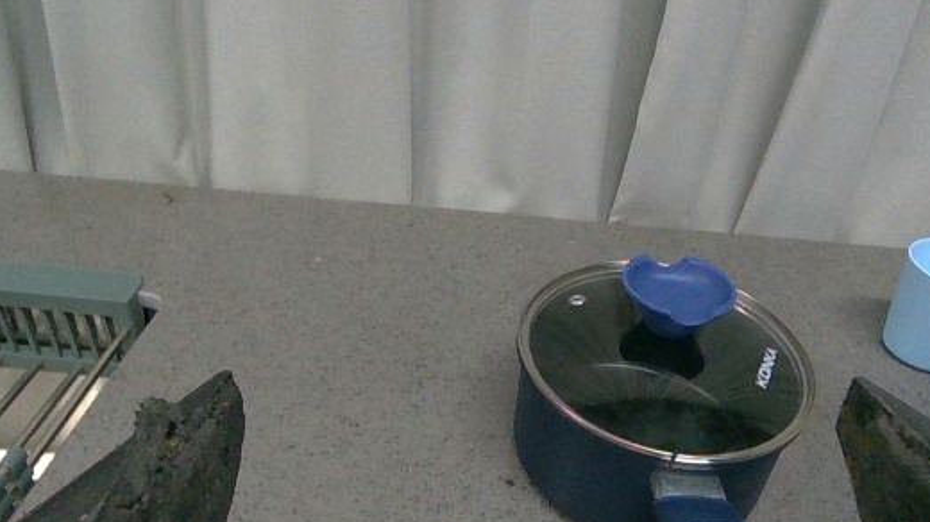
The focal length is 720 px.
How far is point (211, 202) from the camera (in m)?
0.708
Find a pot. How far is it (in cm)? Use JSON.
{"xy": [600, 431], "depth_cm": 36.5}
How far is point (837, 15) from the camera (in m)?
0.578
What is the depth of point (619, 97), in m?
0.653
